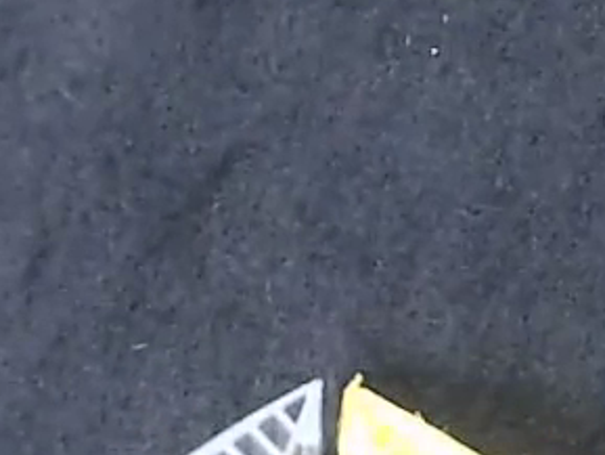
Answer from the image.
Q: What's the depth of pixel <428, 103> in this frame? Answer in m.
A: 0.138
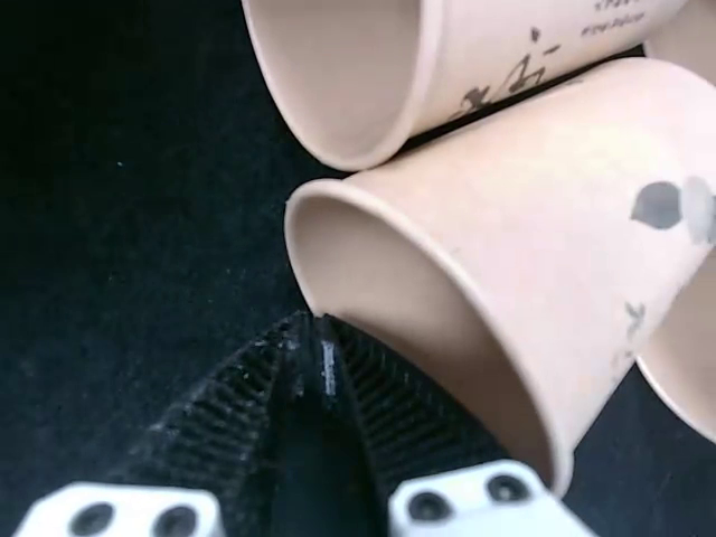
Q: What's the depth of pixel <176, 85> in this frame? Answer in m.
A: 0.129
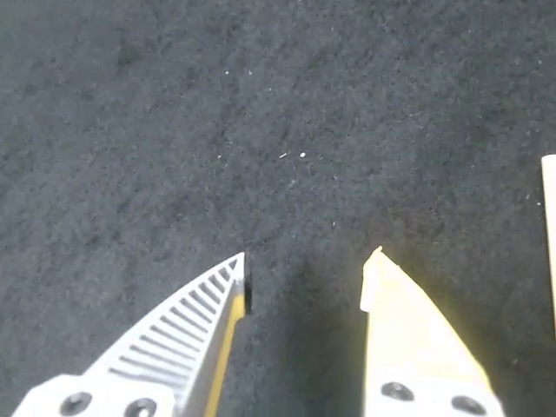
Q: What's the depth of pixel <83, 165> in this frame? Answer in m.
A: 0.169
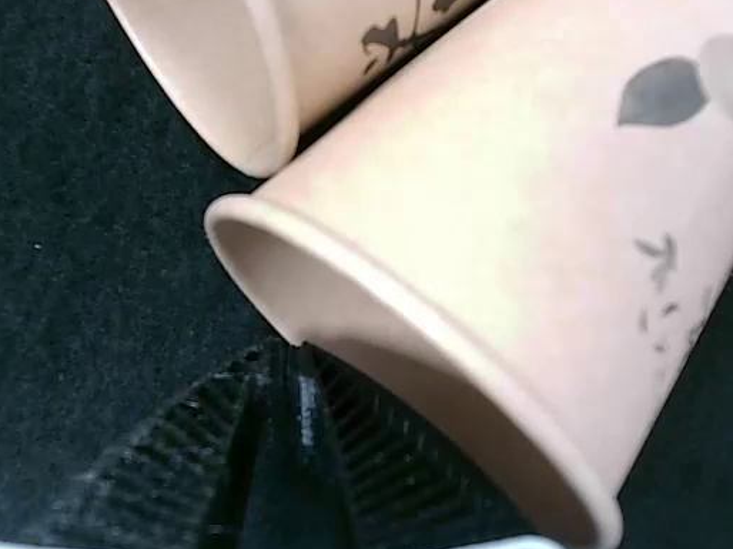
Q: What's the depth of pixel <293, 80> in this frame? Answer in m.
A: 0.094
